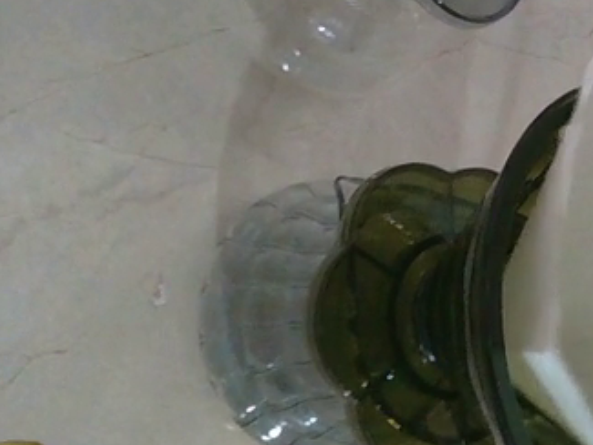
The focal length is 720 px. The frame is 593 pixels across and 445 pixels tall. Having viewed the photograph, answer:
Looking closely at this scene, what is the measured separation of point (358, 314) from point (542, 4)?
26.6cm

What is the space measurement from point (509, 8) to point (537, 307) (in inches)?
5.69

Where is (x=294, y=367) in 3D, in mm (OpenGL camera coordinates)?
(0, -47, -235)

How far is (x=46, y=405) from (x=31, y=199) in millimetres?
71

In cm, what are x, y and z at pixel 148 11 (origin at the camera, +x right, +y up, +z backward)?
(-5.7, 8.2, -28.7)

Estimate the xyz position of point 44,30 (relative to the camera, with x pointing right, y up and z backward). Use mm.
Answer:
(-90, 70, -270)

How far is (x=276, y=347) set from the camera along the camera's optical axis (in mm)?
241

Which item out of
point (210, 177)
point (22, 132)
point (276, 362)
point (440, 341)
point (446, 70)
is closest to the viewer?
point (440, 341)

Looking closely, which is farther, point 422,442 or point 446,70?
point 446,70

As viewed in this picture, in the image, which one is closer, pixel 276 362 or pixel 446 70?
pixel 276 362

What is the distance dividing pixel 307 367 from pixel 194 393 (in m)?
0.067

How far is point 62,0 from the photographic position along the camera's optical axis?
27.4cm

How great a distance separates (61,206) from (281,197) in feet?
0.271

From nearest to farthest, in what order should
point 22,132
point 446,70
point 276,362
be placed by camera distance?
point 276,362 → point 22,132 → point 446,70

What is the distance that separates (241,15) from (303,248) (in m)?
0.116

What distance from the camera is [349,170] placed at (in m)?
0.319

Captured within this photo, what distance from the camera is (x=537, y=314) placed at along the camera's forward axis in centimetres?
12.3

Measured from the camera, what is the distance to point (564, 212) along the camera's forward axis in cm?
12.4

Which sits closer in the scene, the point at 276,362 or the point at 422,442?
the point at 422,442

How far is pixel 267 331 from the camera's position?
0.802ft

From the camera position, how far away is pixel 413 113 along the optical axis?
338 mm

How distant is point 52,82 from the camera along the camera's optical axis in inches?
10.61

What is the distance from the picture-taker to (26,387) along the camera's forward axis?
255 mm
